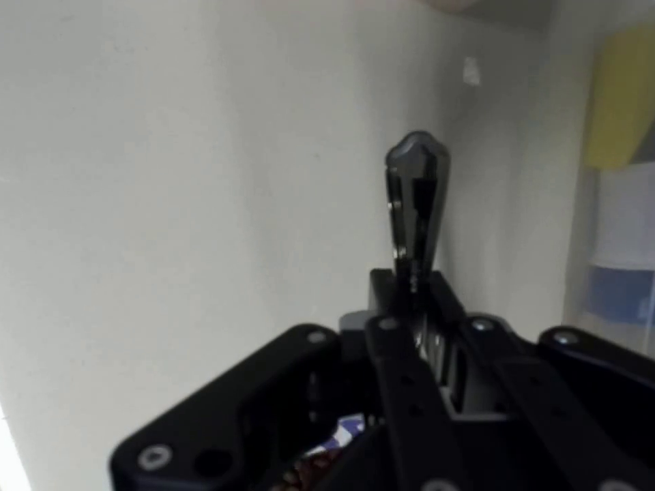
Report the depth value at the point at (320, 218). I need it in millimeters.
It's 232 millimeters away.
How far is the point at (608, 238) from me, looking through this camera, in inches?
Roughly 9 inches.
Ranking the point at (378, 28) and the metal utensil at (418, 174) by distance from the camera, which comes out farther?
The point at (378, 28) is further.
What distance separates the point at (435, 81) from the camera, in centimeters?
About 23 centimeters from the camera.
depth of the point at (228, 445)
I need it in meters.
The point at (228, 445) sits about 0.09 meters away.
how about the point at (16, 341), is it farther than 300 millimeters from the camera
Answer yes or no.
no
